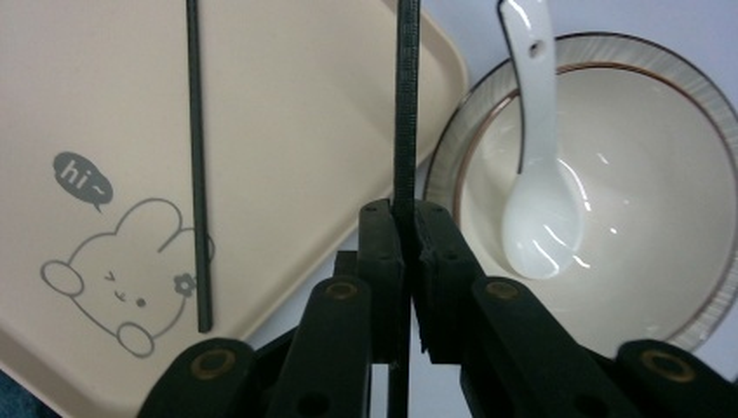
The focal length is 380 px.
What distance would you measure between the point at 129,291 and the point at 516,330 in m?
0.20

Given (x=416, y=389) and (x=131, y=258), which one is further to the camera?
(x=416, y=389)

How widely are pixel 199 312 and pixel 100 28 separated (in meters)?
0.15

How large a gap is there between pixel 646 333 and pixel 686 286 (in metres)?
0.03

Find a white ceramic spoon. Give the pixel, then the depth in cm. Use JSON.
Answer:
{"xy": [542, 199], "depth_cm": 17.6}

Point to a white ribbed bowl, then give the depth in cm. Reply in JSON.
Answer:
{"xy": [646, 235], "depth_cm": 18.0}

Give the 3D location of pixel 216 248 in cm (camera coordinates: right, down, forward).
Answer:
(-7.8, 2.0, 19.6)

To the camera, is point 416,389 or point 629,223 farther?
point 416,389

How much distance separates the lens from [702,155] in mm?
152

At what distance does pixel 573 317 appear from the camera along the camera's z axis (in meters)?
0.18

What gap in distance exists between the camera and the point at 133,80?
7.35 inches

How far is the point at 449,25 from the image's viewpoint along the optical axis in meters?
0.20

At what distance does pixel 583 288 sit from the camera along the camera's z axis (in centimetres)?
18.7

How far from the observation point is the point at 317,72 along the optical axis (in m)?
0.20

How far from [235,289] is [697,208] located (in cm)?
21.8

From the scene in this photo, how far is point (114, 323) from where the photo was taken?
0.633 ft

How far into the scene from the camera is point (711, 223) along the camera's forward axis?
0.511 feet

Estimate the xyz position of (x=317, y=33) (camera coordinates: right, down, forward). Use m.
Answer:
(-0.026, -0.091, 0.194)
